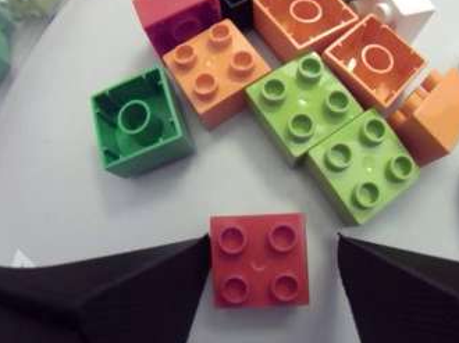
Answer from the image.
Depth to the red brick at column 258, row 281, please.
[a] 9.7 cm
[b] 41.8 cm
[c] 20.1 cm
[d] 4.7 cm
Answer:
a
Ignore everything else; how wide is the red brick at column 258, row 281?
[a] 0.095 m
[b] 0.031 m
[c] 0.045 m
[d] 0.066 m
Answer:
b
